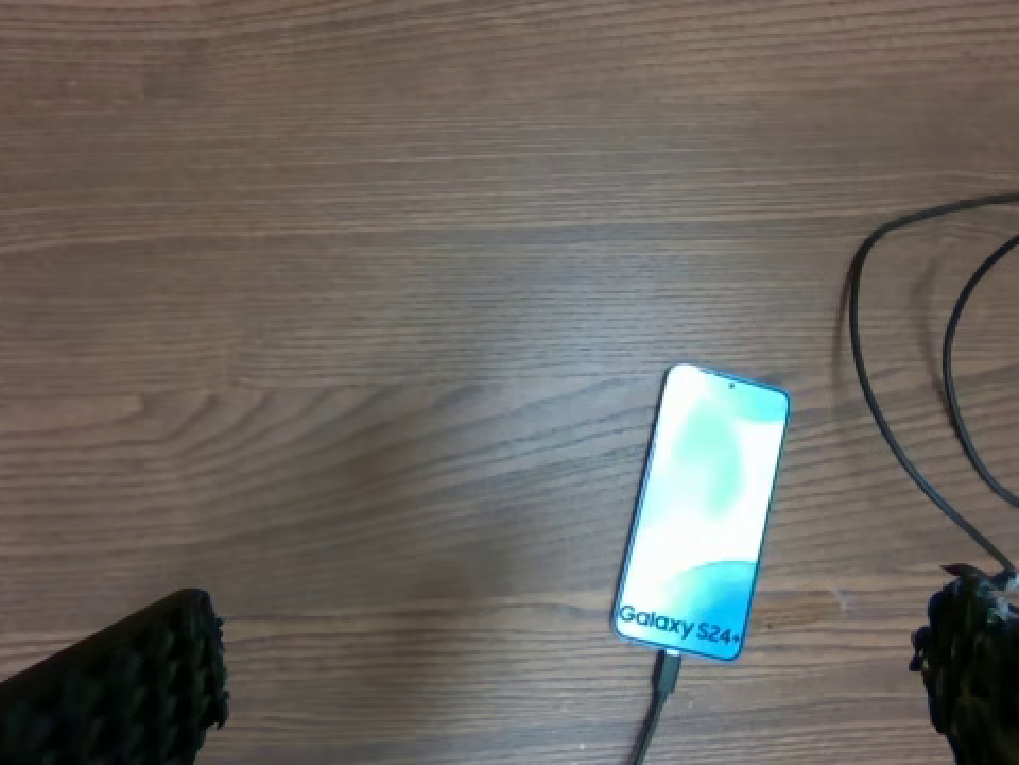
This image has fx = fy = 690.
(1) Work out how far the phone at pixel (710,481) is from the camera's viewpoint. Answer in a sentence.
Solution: The camera's distance to the phone at pixel (710,481) comes out to 0.395 m.
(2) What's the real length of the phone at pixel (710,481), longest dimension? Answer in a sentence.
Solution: The estimated length of the phone at pixel (710,481) is 0.158 m.
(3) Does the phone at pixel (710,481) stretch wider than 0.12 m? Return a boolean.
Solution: false
